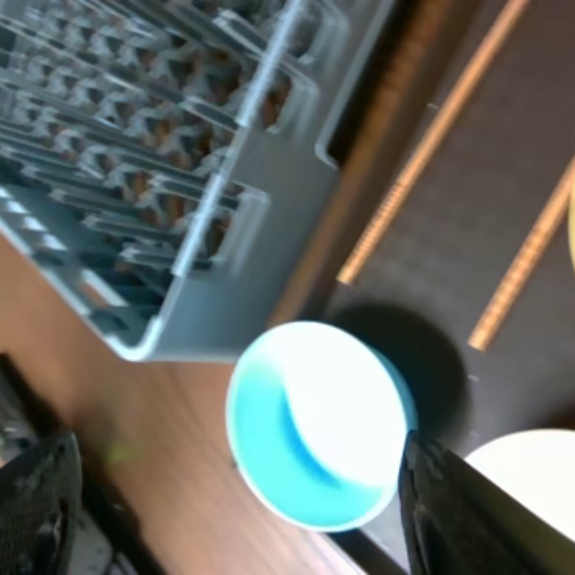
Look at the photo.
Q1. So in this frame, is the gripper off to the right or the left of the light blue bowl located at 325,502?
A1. left

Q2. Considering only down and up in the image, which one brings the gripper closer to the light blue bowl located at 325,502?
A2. down

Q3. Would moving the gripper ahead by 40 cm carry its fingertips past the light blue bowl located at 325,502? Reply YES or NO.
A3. YES

